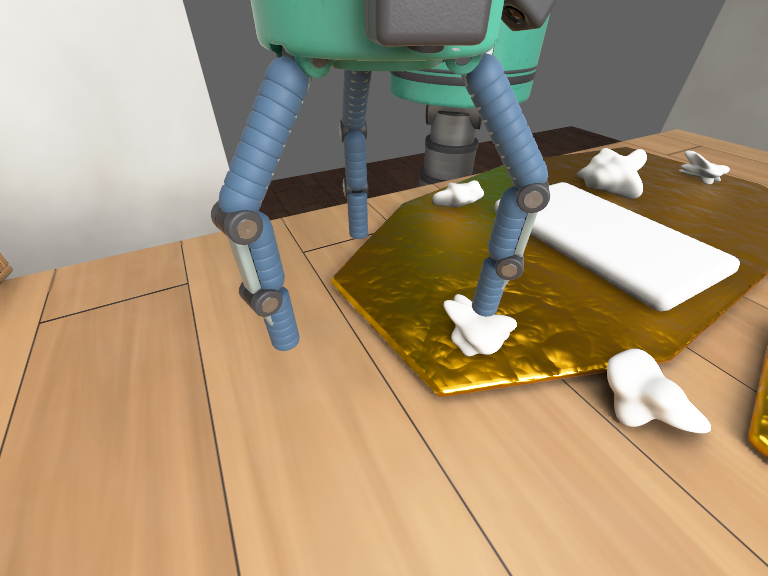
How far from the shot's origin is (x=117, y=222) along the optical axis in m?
0.94

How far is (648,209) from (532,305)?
292 mm

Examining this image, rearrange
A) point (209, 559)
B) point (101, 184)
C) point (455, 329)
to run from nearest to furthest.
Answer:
point (209, 559), point (455, 329), point (101, 184)

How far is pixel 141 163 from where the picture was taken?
2.912 feet

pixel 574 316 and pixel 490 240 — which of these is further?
pixel 574 316

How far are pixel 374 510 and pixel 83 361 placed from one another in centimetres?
25.3

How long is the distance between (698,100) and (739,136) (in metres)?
0.28

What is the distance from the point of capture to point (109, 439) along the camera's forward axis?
0.23 m

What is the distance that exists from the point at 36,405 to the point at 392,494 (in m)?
0.26

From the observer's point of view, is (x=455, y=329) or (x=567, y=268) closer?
(x=455, y=329)

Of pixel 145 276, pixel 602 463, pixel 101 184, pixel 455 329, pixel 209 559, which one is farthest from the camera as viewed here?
pixel 101 184

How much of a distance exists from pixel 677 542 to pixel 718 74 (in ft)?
8.30

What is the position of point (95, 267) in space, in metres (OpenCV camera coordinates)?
(-0.306, -0.022, 0.367)

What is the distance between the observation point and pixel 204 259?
0.38 meters

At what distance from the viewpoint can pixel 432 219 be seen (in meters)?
0.44

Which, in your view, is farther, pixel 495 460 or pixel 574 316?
pixel 574 316

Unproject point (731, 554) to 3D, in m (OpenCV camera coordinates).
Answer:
(0.183, 0.140, 0.182)

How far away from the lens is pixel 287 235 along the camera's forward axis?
421 millimetres

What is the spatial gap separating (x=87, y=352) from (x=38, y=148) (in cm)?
82.1

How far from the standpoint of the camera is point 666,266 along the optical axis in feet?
1.07

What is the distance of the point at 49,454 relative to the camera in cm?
21.8

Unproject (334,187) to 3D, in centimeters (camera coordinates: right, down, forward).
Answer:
(-32.1, -65.1, 224.6)

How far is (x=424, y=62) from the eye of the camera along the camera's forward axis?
0.14 m
